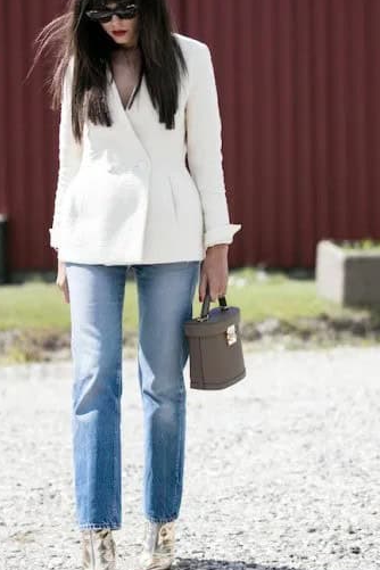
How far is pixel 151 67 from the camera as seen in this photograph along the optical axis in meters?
4.29

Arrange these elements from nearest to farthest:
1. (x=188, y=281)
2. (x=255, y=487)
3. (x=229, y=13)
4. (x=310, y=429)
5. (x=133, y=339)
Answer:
(x=188, y=281) → (x=255, y=487) → (x=310, y=429) → (x=133, y=339) → (x=229, y=13)

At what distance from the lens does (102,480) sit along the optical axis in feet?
14.1

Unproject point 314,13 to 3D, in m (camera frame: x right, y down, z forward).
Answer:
(1.01, -2.21, 12.38)

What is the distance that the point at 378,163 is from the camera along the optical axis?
41.3ft

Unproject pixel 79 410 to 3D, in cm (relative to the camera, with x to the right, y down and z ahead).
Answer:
(-31, 35, 431)

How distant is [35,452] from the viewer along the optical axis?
6353 millimetres

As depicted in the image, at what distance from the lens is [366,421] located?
682 cm

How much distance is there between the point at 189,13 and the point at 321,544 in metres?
8.06

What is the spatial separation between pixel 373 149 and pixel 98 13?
28.0 feet

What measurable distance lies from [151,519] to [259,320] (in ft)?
16.5

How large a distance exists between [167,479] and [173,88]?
1144mm

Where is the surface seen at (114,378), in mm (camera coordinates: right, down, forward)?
(-213, 262, 4285)

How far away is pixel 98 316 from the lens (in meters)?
4.26

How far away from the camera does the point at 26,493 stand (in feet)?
18.3

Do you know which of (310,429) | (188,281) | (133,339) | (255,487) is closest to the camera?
(188,281)

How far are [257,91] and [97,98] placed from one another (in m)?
8.26

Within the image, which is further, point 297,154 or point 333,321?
point 297,154

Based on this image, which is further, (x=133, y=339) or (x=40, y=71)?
(x=40, y=71)

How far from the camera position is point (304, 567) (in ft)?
14.8

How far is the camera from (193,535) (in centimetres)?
492

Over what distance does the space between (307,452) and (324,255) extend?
14.4 ft

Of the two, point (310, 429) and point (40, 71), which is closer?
point (310, 429)
